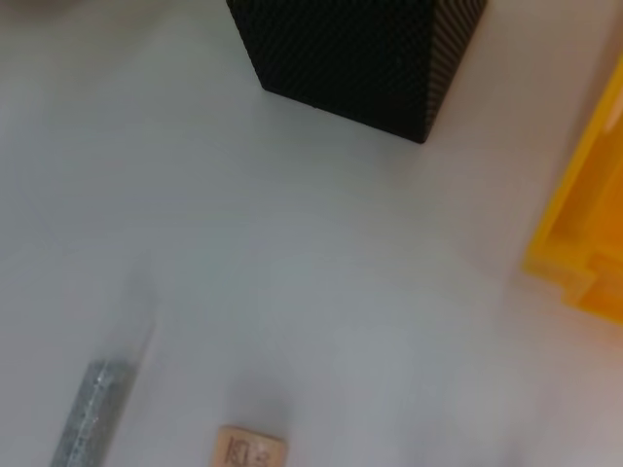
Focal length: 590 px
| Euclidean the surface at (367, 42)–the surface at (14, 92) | 16.5 cm |
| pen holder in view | Yep |
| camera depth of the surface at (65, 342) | 21.7 cm |
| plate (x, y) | Can't see any plate |
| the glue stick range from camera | 19.6 cm |
